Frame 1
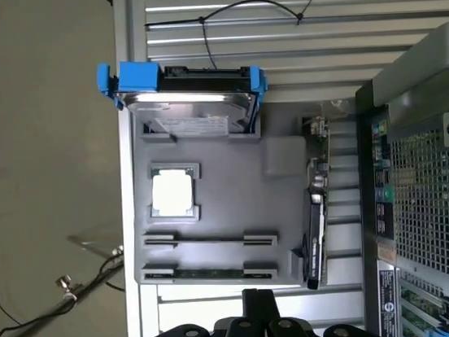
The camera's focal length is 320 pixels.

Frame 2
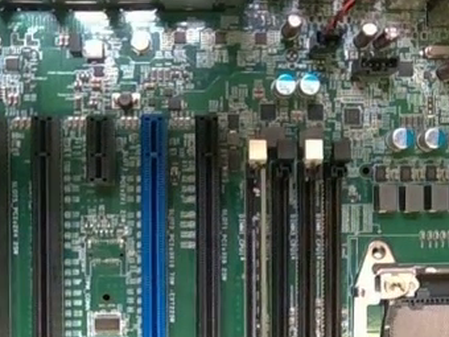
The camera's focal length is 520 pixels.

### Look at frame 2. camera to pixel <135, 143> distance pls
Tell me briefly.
About 20.5 cm.

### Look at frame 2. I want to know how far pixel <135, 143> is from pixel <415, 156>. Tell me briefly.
I get 11.1 cm.

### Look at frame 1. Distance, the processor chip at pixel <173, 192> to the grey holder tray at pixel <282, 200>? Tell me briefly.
It comes to 12.2 cm.

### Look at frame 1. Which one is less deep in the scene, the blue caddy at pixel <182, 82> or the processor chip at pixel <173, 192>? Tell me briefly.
The closer one is the blue caddy.

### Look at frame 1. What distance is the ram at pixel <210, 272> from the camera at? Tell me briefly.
35.0 cm or so.

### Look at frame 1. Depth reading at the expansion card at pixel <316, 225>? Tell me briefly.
Somewhere near 28.5 cm.

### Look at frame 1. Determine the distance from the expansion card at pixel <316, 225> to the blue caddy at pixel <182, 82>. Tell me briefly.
I'd say 16.8 cm.

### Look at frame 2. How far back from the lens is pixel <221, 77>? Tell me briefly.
Somewhere near 20.7 cm.

